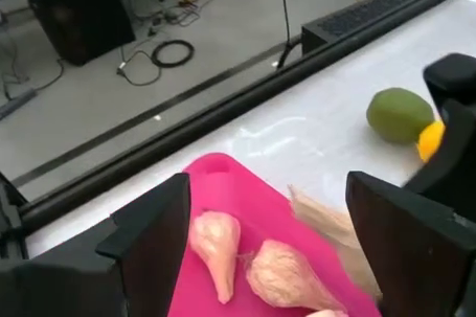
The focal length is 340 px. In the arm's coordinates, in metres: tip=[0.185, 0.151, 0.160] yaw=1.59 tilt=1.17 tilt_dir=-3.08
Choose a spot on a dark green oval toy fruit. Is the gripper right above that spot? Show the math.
Dark green oval toy fruit: at (401, 114)
Where the gripper would land: below the picture
Offset right in the picture ~ 0.129 m
Offset up in the picture ~ 0.171 m
Picture right, in the arm's axes = (cos(yaw), sin(yaw)) = (cos(1.59), sin(1.59)) = (-0.019, 1.000)
Picture up, in the arm's axes = (-sin(yaw), cos(yaw)) = (-1.000, -0.019)
Move = offset right * picture right + offset up * picture up = 0.129 * (-0.019, 1.000) + 0.171 * (-1.000, -0.019) = (-0.173, 0.126) m
Goal = tip + move = (0.185, 0.151) + (-0.173, 0.126) = (0.012, 0.277) m
Distance to move = sqrt((-0.173)**2 + 0.126**2) = 0.214 m
Lined up (within 0.02 m)? 0.214 >= 0.02, so no
